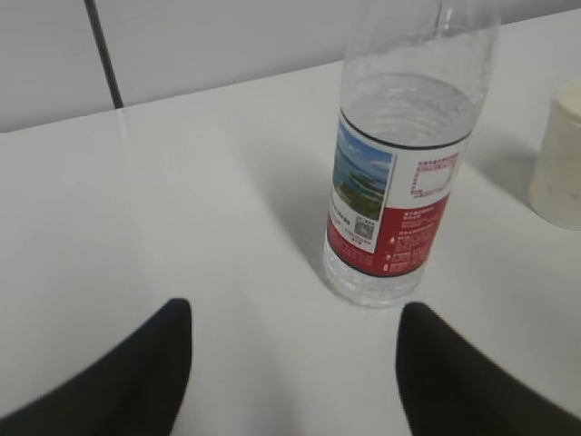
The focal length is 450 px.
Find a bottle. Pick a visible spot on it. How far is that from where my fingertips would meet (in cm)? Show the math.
Where the fingertips would meet: pixel (298, 320), depth ≈ 12.0 cm
Bottle: pixel (418, 64), depth ≈ 17.3 cm
Ahead = object depth - fingertip depth = 17.3 - 12.0 = 5.3 cm
Right of the fingertips ≈ 4.7 cm
Down from the fingertips ≈ -8.5 cm
Total distance = √(ahead² + right² + down²) = √(5.3² + 4.7² + (-8.5)²) = 11.1 cm
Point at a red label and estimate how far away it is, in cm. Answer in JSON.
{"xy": [408, 231], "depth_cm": 21.5}
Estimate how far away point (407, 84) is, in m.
0.18
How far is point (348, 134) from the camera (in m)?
0.20
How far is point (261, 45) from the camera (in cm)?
47.8
